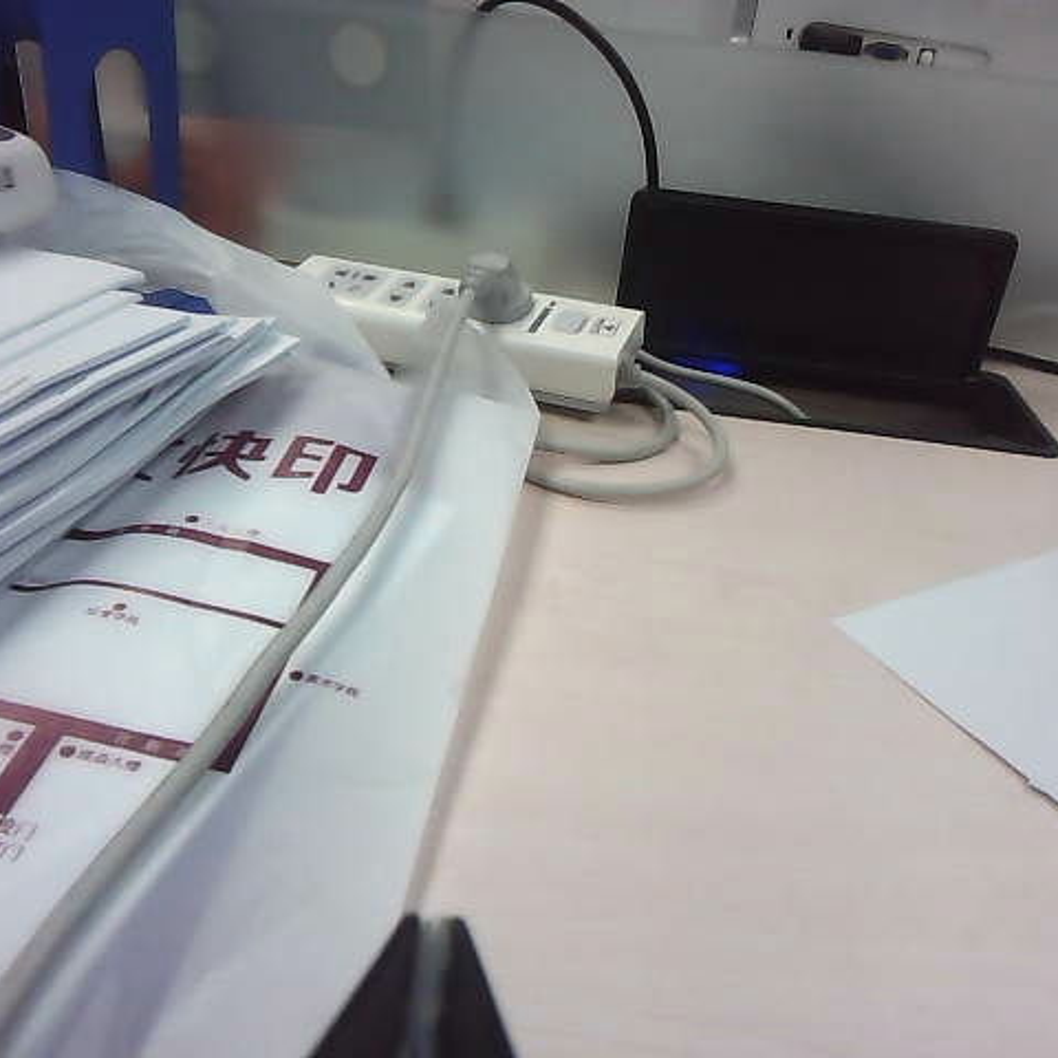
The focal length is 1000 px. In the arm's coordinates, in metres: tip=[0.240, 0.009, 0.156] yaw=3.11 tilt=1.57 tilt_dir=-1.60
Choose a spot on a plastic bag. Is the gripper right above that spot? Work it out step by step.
Plastic bag: pixel (93, 660)
Where the gripper would land: below the image
Gap right in the image ≈ -0.116 m
Gap up in the image ≈ 0.175 m
Image right, in the arm's axes = (cos(yaw), sin(yaw)) = (cos(3.11), sin(3.11)) = (-1.000, 0.032)
Image up, in the arm's axes = (-sin(yaw), cos(yaw)) = (-0.032, -1.000)
Move = gap right * image right + gap up * image up = -0.116 * (-1.000, 0.032) + 0.175 * (-0.032, -1.000) = (0.110, -0.179) m
Goal = tip + move = (0.240, 0.009) + (0.110, -0.179) = (0.350, -0.170) m
Distance to move = sqrt(0.110^2 + (-0.179)^2) = 0.210 m
Lined up (within 0.02 m)? 0.210 >= 0.02, so no
